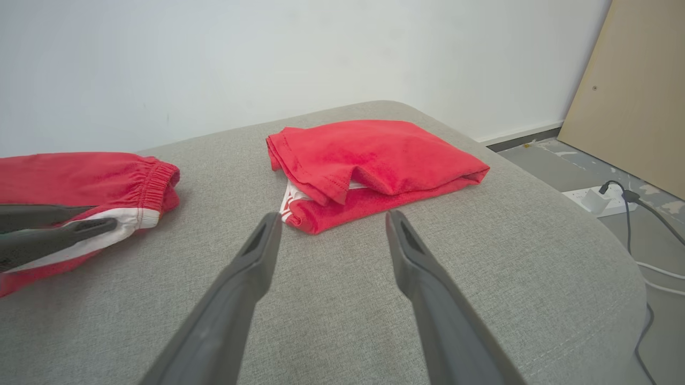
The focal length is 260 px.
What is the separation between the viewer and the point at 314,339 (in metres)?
0.18

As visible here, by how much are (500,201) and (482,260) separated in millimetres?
84

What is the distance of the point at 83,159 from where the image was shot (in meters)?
0.23

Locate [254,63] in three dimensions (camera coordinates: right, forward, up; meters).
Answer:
(-0.197, 0.564, 0.328)

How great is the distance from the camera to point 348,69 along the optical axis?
2.071ft

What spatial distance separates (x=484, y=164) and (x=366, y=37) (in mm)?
500

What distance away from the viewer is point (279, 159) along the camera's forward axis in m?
0.28

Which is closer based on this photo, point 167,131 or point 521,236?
point 521,236

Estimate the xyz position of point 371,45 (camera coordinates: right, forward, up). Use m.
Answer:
(0.065, 0.615, 0.399)

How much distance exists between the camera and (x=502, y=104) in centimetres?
82.4

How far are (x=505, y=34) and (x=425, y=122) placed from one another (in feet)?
1.67

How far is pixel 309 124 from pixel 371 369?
37.9 centimetres

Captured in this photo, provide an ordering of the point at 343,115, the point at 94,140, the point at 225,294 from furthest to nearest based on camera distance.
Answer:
1. the point at 94,140
2. the point at 343,115
3. the point at 225,294

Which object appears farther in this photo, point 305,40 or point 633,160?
point 633,160

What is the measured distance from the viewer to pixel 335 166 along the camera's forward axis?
26.4cm

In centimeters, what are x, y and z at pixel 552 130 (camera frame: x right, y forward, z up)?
(76.8, 94.3, 30.5)

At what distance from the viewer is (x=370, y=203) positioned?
0.25 m

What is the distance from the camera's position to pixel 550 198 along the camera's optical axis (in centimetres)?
27.5

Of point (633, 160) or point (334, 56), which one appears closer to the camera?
point (334, 56)

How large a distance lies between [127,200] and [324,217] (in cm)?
17.0

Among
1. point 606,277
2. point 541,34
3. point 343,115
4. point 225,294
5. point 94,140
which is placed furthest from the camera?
point 541,34

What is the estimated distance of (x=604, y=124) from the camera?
80.2cm

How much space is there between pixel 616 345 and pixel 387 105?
497 mm
